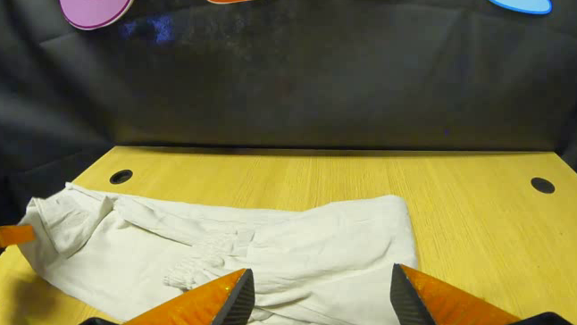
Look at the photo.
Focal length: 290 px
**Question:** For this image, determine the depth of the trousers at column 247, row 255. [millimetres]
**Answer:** around 300 millimetres

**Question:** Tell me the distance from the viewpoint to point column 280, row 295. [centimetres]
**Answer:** around 24.8 centimetres

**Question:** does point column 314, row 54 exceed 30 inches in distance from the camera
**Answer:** no

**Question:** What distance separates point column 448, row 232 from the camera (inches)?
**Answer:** around 13.7 inches

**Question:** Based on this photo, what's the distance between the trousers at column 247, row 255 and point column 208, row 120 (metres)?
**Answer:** around 0.328 metres

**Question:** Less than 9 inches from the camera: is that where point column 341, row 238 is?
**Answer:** no

